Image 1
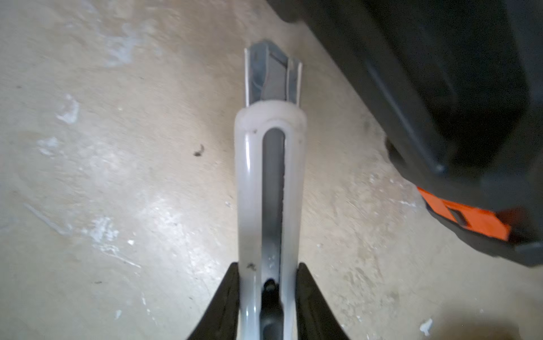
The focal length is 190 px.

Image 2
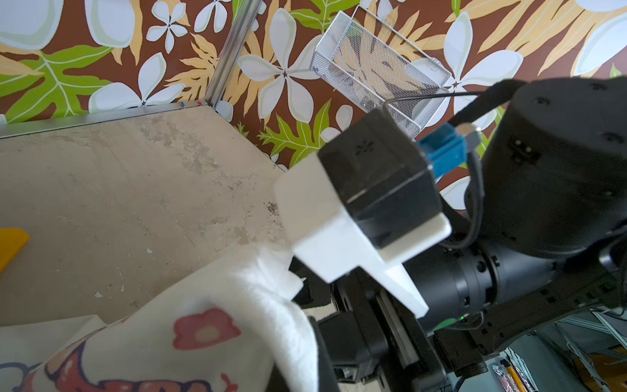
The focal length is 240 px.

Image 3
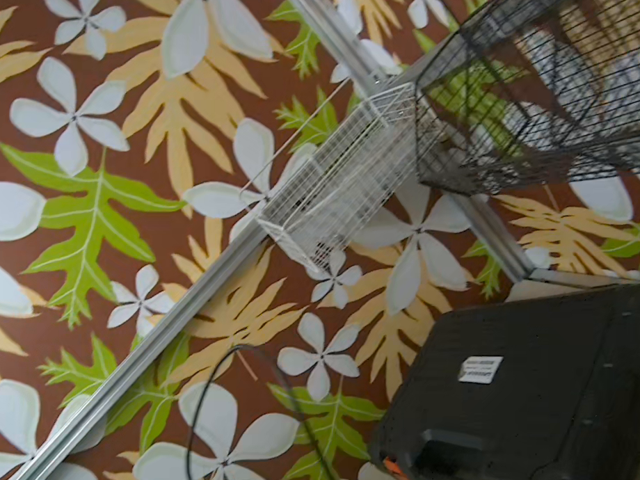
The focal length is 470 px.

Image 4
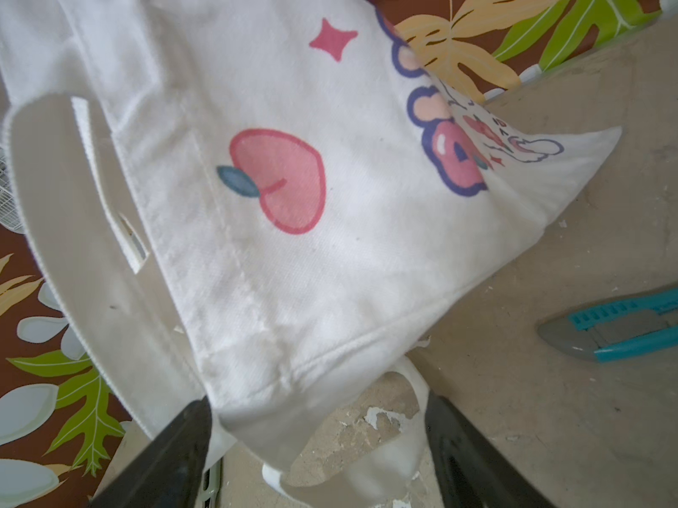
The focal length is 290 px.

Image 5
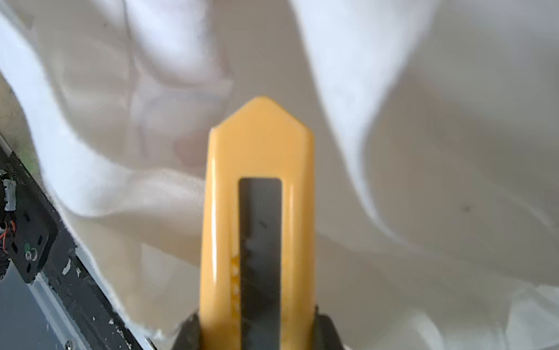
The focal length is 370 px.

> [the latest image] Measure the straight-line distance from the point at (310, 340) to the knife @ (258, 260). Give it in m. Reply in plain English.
Going straight from the point at (310, 340) to the knife @ (258, 260) covers 0.020 m.
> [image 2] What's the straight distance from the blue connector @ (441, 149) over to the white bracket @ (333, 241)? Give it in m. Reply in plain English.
The straight-line distance between the blue connector @ (441, 149) and the white bracket @ (333, 241) is 0.045 m.
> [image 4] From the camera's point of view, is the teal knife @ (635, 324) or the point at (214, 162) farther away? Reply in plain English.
Of the point at (214, 162) and the teal knife @ (635, 324), the more remote from the camera is the teal knife @ (635, 324).
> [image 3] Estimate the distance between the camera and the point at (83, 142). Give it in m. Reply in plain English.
Measured from the camera, the point at (83, 142) is 0.706 m away.
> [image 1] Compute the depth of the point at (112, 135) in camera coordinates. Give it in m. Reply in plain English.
Relative to the camera, the point at (112, 135) sits at a depth of 0.112 m.
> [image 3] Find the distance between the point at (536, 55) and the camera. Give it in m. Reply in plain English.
The distance between the camera and the point at (536, 55) comes out to 0.494 m.
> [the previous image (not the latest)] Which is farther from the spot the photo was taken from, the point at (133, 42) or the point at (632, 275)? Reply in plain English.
Measured from the camera, the farther of the point at (133, 42) and the point at (632, 275) is the point at (632, 275).
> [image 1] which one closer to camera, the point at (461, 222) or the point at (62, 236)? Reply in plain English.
Between the point at (461, 222) and the point at (62, 236), the one closer to the camera is the point at (62, 236).
